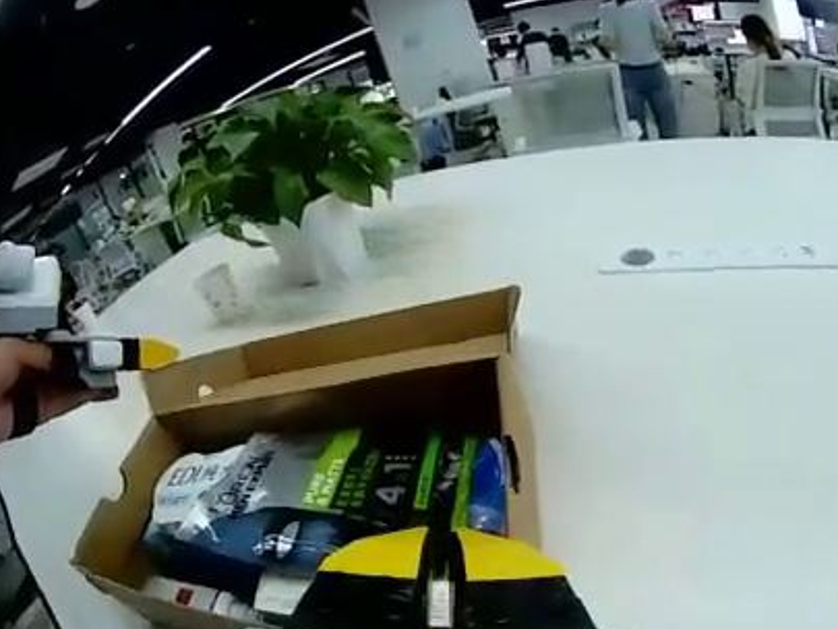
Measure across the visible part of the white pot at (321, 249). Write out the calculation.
Real size ≈ 13.6 cm
Edge pixels: (282, 264), (359, 228)
Apparent size = sqrt((359 - 282)^2 + (264 - 228)^2) = 85 px
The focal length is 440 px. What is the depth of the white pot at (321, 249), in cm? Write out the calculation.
Distance = focal length * real size / apparent size = 440 * 13.6 / 85 = 70.4 cm
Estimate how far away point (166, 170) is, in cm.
498.2
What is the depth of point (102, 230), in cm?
456.3
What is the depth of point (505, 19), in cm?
502.4
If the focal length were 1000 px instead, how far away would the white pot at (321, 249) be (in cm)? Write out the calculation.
Distance = focal length * real size / apparent size = 1000 * 13.6 / 85 = 160.0 cm
